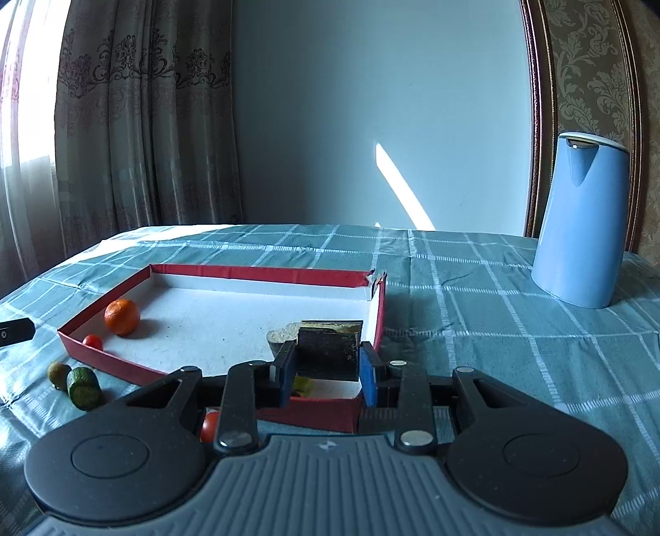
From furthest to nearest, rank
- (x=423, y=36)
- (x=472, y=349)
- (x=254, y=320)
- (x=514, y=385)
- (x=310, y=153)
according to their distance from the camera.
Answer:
(x=310, y=153), (x=423, y=36), (x=254, y=320), (x=472, y=349), (x=514, y=385)

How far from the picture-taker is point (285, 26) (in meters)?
0.991

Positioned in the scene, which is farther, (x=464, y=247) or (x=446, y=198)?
(x=446, y=198)

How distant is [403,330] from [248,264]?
0.271 m

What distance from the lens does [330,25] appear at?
0.920 metres

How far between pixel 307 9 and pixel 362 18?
260 mm

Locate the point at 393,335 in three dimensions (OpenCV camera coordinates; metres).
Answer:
(0.065, 0.059, 0.290)

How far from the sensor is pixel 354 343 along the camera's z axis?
0.134m

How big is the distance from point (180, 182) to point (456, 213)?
1.018 meters

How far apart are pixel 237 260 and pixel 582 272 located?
0.514 meters

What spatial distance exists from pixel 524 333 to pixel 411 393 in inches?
10.79

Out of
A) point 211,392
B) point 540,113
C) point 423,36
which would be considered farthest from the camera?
point 423,36

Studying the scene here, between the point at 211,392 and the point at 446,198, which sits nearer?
the point at 211,392

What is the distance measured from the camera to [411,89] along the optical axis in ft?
2.954

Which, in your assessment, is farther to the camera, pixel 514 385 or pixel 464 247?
pixel 464 247

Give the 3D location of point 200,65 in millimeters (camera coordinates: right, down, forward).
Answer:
(-537, -888, 1012)

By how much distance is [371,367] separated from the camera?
0.324ft

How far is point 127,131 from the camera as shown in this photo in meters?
0.785

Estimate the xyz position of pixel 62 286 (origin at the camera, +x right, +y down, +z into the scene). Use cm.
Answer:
(-46.7, 2.2, 39.8)

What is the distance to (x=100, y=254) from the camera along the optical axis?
555 millimetres

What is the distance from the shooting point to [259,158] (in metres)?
1.278

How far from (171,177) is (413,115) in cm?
90.2

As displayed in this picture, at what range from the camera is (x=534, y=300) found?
33.7 cm
